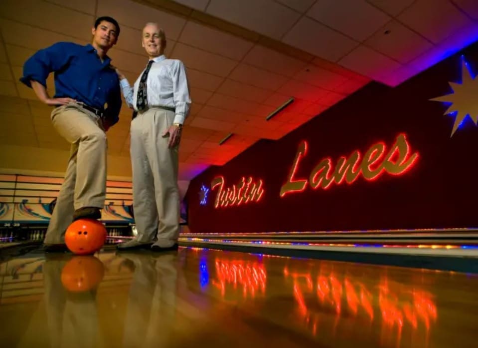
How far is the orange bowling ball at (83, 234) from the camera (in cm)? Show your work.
Opposite edges: (64, 236), (106, 236)
Physical size ≈ 21.2 cm
Size in the image = 106 − 64 = 42 px
Focal length ≈ 270 px
Depth = focal length × physical size / size in the image = 270 × 21.2 / 42 = 136.3 cm
